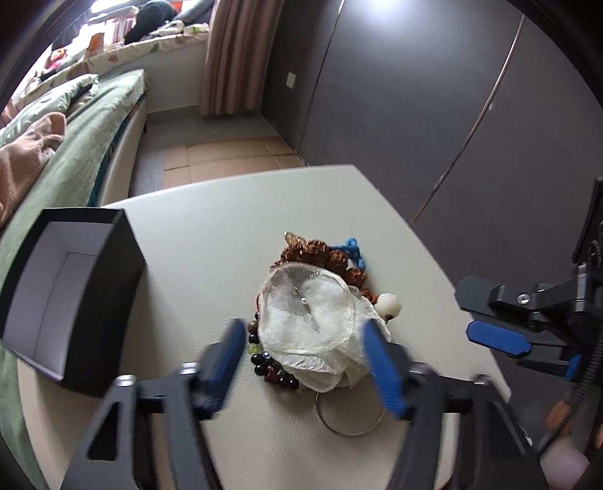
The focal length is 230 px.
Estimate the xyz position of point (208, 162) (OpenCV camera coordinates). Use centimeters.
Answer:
(-44.5, -46.9, 95.9)

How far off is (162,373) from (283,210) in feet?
0.58

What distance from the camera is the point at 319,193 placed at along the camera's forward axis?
9.75 inches

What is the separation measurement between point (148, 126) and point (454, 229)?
1.76 meters

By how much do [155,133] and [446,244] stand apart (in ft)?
5.16

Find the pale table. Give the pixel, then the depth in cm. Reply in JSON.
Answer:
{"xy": [210, 242], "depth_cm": 18.3}

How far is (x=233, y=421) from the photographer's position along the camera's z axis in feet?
0.36

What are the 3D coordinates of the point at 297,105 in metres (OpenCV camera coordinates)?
(-0.029, -0.796, 0.988)

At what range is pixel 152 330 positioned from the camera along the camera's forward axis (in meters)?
0.13

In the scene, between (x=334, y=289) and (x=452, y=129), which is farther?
(x=452, y=129)

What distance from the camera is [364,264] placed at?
0.19 metres

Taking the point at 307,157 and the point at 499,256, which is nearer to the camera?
the point at 499,256

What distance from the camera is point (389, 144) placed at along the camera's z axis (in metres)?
0.61

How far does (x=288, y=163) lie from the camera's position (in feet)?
3.52

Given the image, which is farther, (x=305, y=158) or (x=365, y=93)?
(x=305, y=158)

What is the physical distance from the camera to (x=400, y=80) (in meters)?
0.48

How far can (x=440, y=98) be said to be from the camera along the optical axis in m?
0.40

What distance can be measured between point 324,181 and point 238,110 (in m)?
1.49
